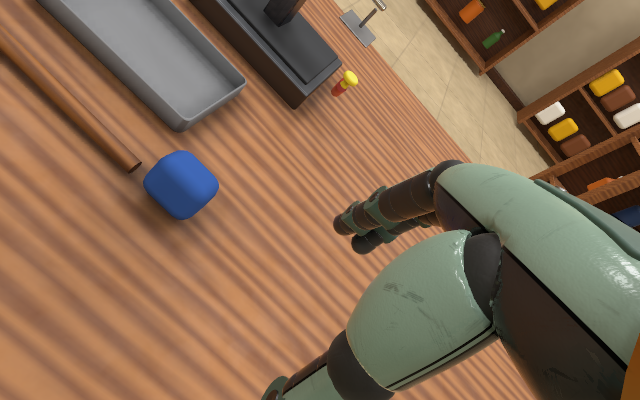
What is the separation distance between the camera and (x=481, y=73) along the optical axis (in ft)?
15.528

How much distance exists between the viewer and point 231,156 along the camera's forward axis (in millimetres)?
478

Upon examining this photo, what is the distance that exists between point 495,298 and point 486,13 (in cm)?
550.9

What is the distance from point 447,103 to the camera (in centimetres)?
359.8

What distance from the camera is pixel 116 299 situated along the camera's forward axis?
12.63 inches

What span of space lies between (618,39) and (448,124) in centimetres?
311.0

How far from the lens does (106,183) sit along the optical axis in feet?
1.183

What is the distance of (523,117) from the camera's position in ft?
16.005

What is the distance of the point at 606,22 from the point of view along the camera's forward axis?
454.1cm

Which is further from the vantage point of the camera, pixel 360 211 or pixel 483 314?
pixel 360 211

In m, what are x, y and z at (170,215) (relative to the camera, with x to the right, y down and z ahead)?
(-0.156, 0.016, 0.388)

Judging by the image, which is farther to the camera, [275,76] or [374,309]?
[275,76]

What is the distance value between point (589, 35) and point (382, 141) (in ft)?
17.926

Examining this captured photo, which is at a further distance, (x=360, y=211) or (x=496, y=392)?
(x=496, y=392)

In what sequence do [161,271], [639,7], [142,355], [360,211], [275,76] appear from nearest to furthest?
1. [360,211]
2. [142,355]
3. [161,271]
4. [275,76]
5. [639,7]

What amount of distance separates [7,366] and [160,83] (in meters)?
0.325

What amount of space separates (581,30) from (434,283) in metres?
6.042

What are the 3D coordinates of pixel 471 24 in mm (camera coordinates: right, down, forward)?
(1938, -2244, 4744)

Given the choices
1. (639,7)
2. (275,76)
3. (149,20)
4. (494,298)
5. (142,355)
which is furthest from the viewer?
(639,7)

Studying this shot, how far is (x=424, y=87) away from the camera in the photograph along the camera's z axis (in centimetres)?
338.8

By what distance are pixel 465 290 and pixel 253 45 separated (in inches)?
22.41

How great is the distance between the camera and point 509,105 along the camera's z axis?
531.2 centimetres

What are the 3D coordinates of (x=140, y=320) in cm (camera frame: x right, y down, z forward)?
(-15.7, 10.6, 32.5)
